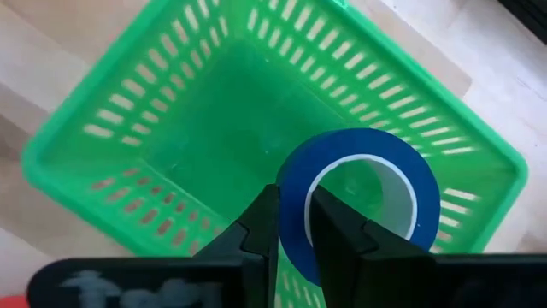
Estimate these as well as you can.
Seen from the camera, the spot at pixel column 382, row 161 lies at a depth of 4 inches.
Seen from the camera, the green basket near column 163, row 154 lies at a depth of 6 inches.
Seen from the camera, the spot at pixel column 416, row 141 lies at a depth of 6 inches.
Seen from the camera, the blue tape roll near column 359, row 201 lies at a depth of 6 inches.
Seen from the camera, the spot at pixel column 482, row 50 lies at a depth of 7 inches.
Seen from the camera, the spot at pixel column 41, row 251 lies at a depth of 5 inches.
